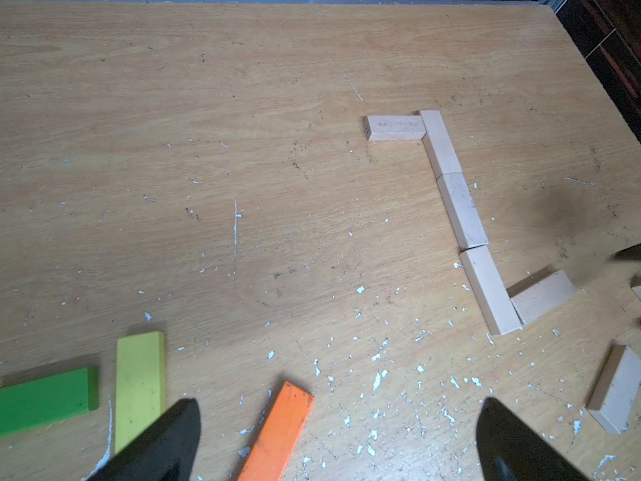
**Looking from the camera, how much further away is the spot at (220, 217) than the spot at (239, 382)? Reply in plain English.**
Just about 46 mm.

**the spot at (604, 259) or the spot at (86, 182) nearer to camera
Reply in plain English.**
The spot at (86, 182) is nearer.

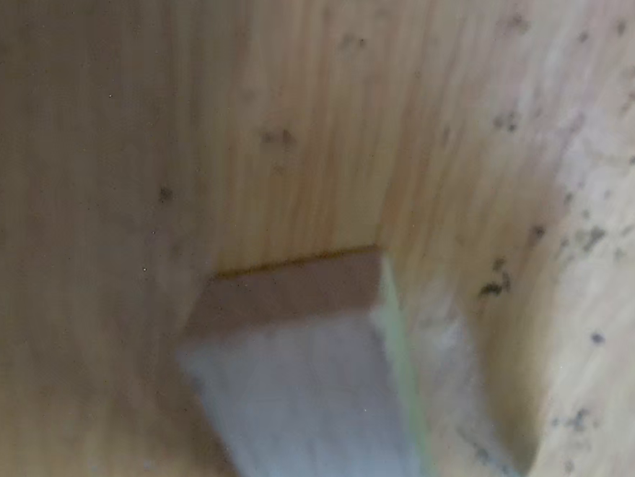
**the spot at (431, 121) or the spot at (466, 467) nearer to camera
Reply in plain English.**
The spot at (431, 121) is nearer.

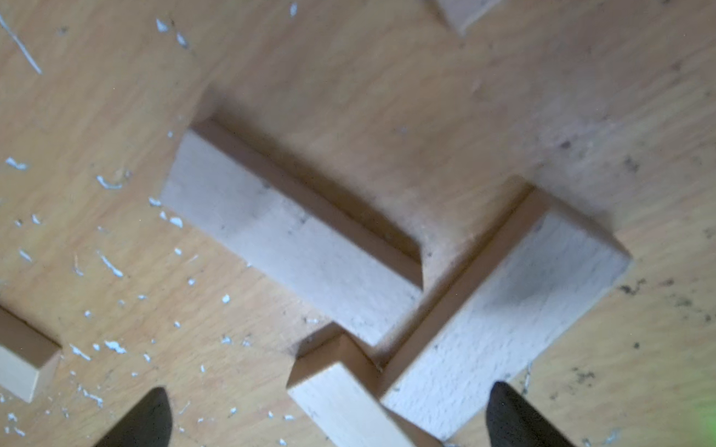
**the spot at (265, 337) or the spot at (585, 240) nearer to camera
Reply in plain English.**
The spot at (585, 240) is nearer.

